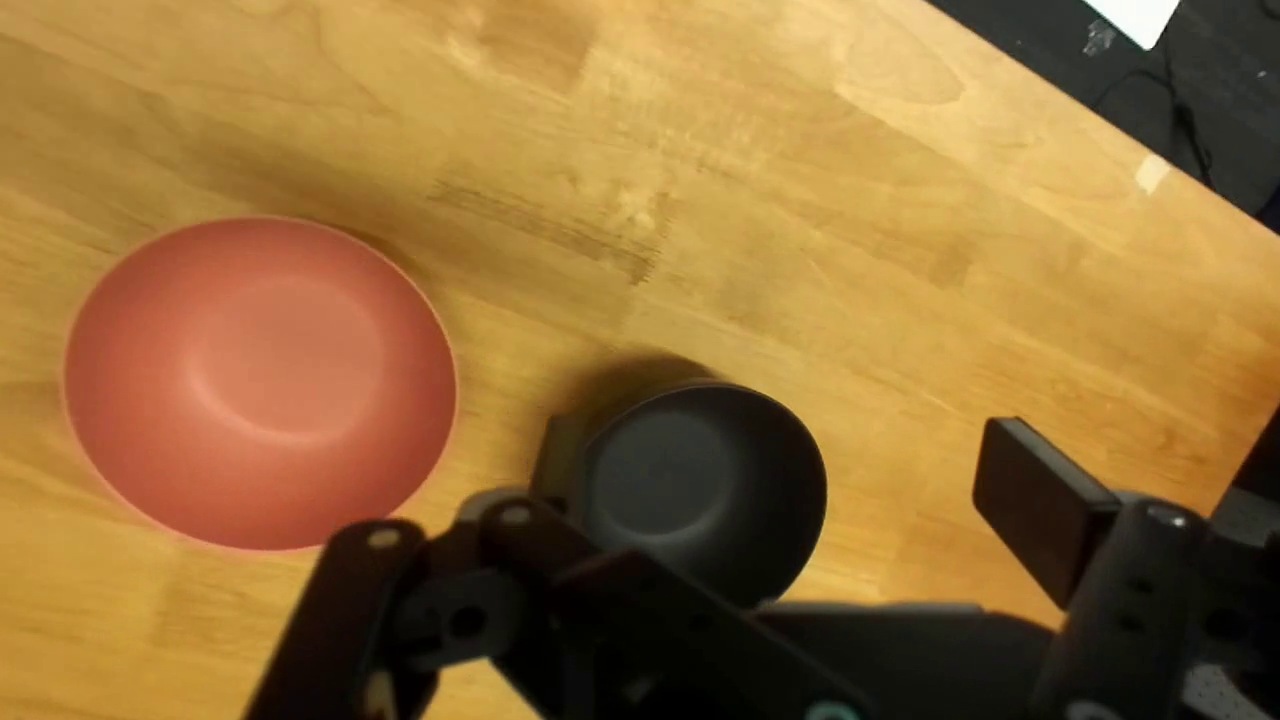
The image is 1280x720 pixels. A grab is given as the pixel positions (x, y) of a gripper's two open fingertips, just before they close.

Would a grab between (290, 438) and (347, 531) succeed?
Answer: Yes

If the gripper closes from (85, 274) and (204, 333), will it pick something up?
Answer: Yes

